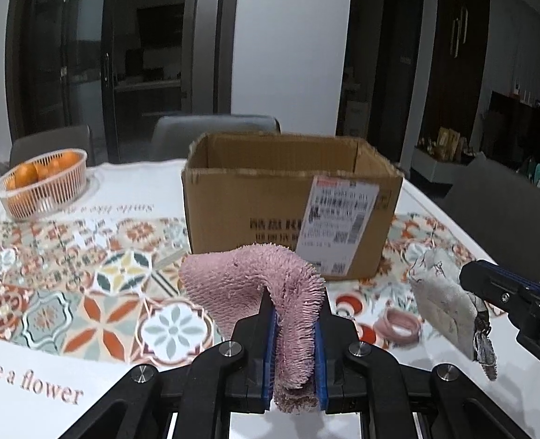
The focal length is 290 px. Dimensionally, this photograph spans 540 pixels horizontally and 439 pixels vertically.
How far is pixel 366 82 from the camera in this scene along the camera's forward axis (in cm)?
327.7

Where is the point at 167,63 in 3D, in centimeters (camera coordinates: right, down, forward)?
(-130.2, -191.4, 304.7)

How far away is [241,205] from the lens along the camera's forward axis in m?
0.29

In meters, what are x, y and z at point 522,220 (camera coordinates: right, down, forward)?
(0.471, 0.002, 0.387)

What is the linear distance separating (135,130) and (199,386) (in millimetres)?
3689

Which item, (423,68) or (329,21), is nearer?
(329,21)

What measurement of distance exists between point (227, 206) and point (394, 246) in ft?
0.93

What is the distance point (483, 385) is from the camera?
0.20 metres

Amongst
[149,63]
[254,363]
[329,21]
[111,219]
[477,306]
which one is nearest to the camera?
[254,363]

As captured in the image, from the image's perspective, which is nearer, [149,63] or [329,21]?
[329,21]

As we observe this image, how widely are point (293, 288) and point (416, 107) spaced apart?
2825 mm

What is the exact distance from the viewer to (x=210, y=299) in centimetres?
13.2

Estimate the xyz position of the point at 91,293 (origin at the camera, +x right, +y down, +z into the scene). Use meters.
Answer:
(-0.231, 0.094, 0.311)

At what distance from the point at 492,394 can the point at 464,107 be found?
9.337 feet

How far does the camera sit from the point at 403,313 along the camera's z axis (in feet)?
0.94

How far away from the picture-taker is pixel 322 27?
4.004ft

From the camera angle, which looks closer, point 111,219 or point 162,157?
point 111,219

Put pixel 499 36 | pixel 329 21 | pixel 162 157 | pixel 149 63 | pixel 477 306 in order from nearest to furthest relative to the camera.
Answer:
1. pixel 477 306
2. pixel 162 157
3. pixel 329 21
4. pixel 499 36
5. pixel 149 63

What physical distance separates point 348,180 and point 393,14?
11.311 ft

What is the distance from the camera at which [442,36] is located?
180.8 centimetres

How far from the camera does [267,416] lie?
0.670 feet

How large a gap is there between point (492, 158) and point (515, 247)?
2.59m

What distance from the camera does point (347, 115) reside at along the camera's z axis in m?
3.38
